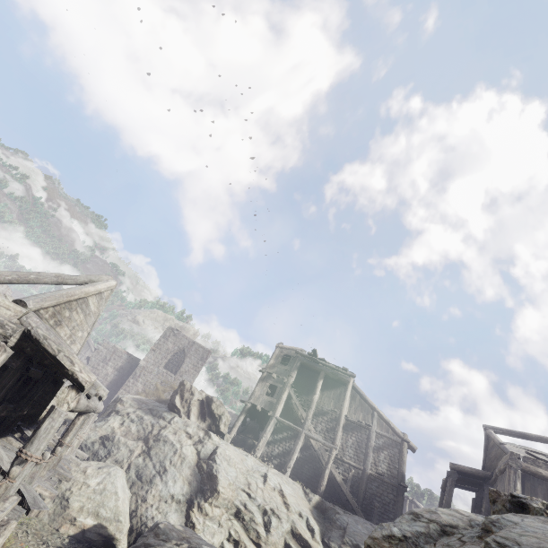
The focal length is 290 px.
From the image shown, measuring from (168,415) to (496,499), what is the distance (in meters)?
16.7

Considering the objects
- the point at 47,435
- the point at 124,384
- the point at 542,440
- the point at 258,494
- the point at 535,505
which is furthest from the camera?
the point at 124,384

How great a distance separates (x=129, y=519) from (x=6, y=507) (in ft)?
31.5

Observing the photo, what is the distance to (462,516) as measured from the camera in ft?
17.8

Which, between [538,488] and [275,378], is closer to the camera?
[538,488]

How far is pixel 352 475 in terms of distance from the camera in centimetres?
1916

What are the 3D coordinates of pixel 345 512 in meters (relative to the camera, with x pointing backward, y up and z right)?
(-16.68, -13.80, 4.17)

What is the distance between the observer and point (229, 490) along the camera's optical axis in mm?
14195

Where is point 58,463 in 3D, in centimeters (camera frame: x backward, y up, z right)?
(-1002, -649, -733)

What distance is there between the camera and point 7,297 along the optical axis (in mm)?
13767

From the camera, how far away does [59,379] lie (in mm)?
13346

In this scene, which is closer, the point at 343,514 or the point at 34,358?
the point at 34,358

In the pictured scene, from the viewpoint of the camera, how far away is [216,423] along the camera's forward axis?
708 inches

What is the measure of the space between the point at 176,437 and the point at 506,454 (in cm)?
1846

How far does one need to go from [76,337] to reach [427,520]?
44.9ft

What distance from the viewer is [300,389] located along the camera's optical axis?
25.1 m

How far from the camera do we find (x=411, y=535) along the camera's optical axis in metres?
5.12

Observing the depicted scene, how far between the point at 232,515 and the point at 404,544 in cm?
1194

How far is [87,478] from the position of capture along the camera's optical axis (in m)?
12.8

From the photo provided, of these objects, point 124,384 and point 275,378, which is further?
point 124,384

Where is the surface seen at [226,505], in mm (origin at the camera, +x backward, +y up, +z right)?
(-13947, -11126, -2249)

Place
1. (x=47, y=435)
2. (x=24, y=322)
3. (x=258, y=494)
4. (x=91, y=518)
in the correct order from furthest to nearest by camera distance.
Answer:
(x=258, y=494)
(x=91, y=518)
(x=24, y=322)
(x=47, y=435)

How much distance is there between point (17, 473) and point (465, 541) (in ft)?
25.4
